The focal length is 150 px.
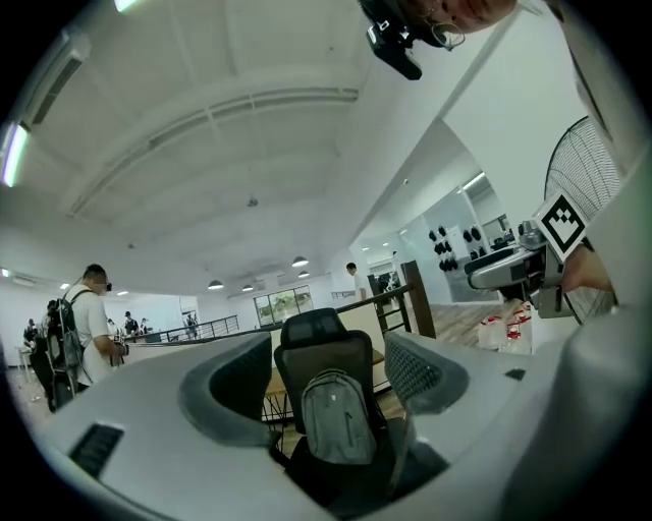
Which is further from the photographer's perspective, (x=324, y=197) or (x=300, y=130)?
(x=324, y=197)

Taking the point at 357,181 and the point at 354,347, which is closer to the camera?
the point at 354,347

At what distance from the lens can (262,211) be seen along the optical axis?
3739mm

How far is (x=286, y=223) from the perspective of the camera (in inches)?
185.73

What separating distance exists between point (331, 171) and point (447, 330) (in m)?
3.793

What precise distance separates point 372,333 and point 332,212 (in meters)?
3.165

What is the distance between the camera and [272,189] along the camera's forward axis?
3112mm

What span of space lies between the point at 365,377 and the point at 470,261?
3290 mm

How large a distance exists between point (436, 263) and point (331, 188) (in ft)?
10.392

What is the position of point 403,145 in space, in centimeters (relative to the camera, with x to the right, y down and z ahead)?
(72.2, -107.8, 116.6)

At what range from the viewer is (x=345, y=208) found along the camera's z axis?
2.999 meters

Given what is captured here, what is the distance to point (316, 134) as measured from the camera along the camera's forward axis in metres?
2.116

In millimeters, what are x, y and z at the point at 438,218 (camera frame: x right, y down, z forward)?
(2530, -924, 2996)

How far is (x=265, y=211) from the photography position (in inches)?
149.43

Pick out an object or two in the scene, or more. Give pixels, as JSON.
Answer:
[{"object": "backpack", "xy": [340, 414]}]

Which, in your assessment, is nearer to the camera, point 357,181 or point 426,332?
point 426,332

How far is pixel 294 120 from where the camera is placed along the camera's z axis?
1.765m

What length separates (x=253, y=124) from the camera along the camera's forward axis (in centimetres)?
161.8
